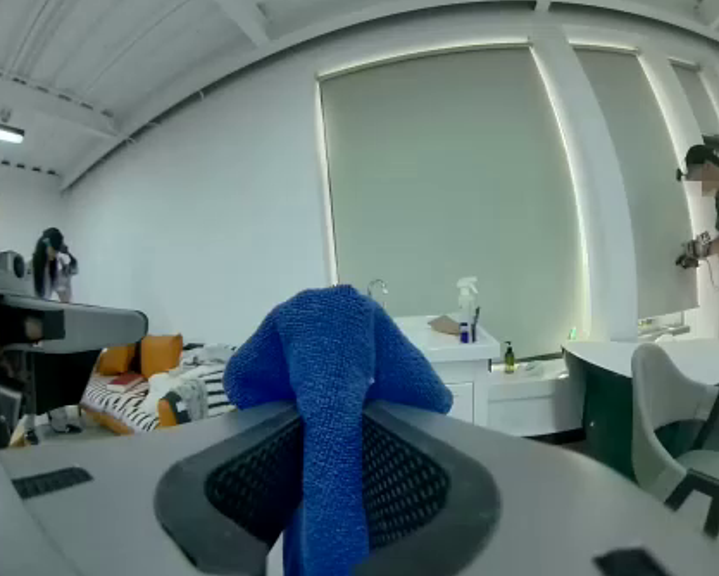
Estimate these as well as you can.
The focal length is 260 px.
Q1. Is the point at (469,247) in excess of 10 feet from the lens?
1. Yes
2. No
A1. 2. No

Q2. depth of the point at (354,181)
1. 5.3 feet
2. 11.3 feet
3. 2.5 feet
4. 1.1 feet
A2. 1. 5.3 feet

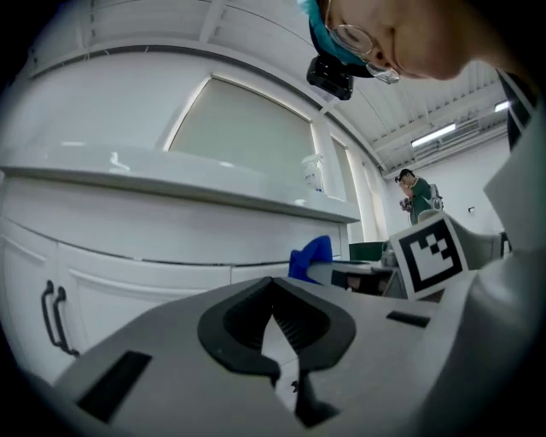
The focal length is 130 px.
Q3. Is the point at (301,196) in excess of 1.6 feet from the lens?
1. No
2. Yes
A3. 1. No

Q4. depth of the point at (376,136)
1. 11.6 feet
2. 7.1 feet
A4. 2. 7.1 feet

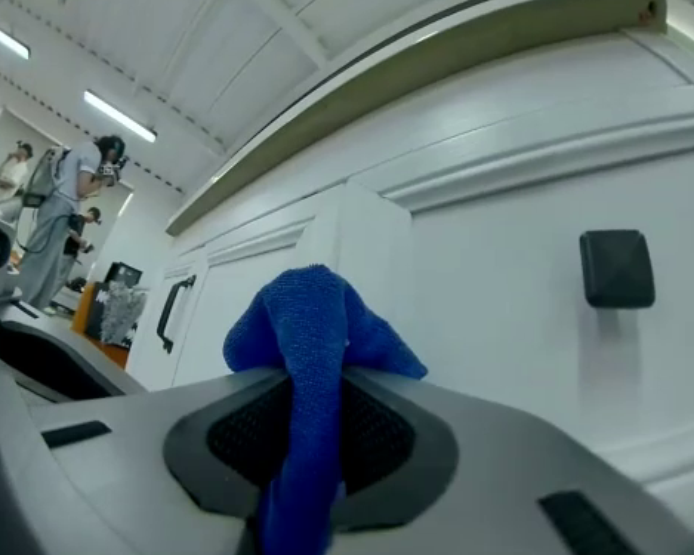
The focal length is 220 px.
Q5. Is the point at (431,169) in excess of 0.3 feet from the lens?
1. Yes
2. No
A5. 1. Yes

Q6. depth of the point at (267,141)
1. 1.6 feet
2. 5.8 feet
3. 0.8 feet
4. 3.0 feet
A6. 3. 0.8 feet

